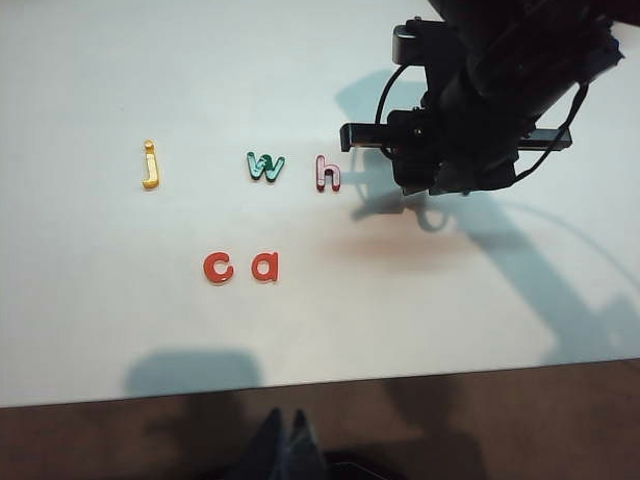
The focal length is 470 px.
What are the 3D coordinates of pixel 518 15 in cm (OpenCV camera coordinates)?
(8.7, -9.9, 20.6)

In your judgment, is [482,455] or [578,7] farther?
[482,455]

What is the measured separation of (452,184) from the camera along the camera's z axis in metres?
0.345

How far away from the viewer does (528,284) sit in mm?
415

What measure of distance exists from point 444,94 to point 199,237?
221mm

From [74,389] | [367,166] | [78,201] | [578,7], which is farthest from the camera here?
[367,166]

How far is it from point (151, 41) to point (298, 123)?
0.158 m

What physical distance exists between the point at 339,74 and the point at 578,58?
0.282 metres

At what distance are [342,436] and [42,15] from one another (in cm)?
78.5

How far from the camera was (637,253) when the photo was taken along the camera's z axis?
44.0 centimetres

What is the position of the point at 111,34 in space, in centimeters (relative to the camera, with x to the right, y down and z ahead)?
(-19.3, -19.0, 44.5)

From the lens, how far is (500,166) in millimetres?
325

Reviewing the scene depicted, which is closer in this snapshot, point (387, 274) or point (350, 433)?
point (387, 274)

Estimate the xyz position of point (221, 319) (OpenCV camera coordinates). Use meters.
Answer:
(-0.077, 0.062, 0.372)

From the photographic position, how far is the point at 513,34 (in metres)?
0.212

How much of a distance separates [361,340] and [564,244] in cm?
21.4

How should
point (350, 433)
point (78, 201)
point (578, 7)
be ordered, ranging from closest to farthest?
point (578, 7), point (78, 201), point (350, 433)

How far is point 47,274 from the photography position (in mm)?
367

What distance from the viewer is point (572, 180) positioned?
1.504ft

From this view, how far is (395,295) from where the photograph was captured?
0.396 m

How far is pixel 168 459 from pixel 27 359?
569 mm

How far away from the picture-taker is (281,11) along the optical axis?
48.0 cm

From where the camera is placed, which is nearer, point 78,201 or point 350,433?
point 78,201
